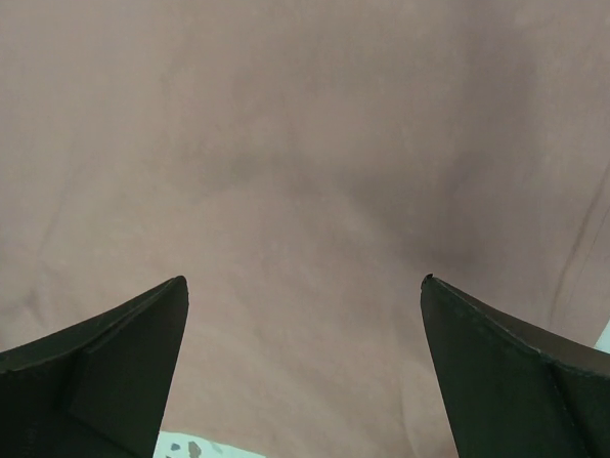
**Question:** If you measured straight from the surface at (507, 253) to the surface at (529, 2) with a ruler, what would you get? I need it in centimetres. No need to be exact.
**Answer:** That's roughly 11 cm.

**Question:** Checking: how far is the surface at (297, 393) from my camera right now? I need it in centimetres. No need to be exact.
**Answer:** Maybe 27 cm.

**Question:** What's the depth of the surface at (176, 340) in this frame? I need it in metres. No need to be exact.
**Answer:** The camera is 0.14 m from the surface at (176, 340).

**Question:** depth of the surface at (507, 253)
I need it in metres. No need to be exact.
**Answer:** I'd say 0.19 m.

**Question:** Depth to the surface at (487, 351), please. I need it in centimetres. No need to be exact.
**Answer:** It's about 9 cm away.

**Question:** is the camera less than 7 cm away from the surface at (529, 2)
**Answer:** no

